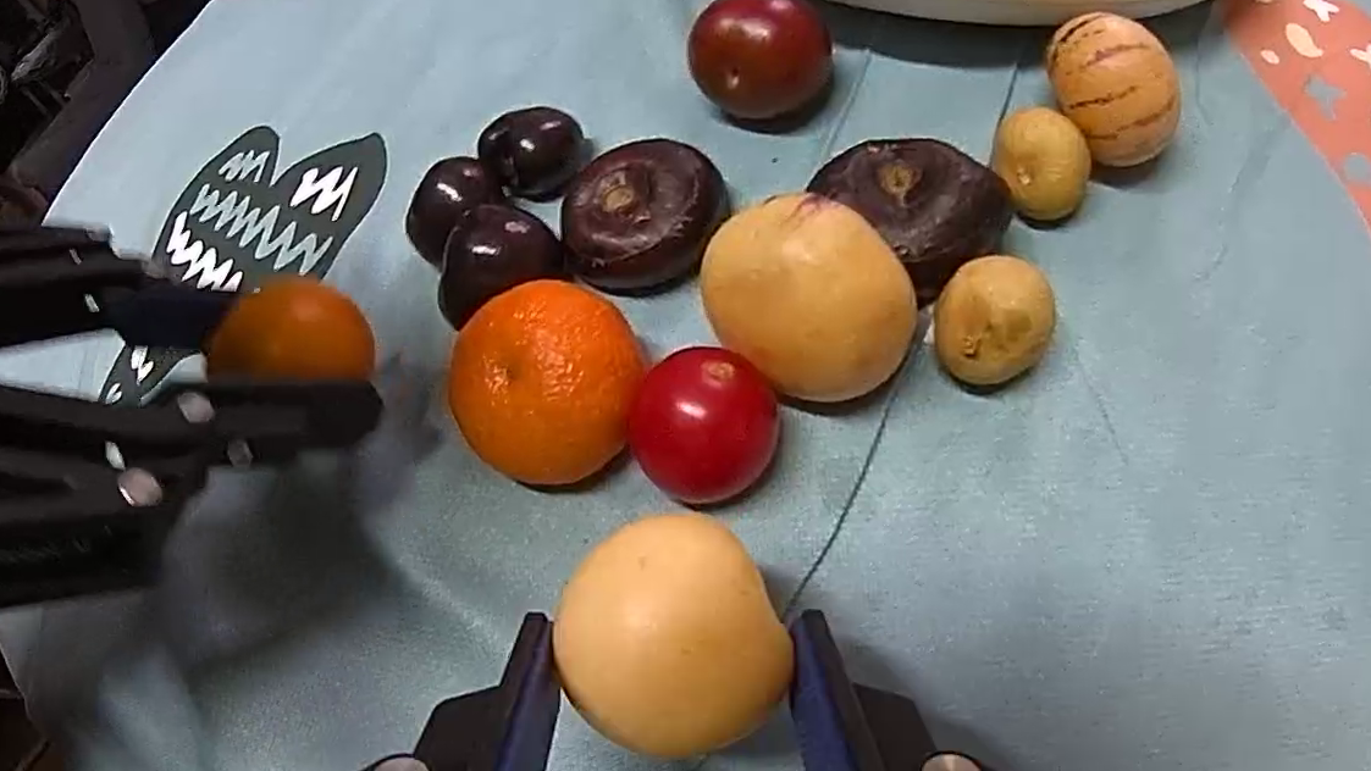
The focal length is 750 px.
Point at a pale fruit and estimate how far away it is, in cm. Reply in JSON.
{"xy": [672, 647], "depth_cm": 10.3}
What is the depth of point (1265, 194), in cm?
15.2
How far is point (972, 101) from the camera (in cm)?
18.5
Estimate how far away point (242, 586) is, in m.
0.185
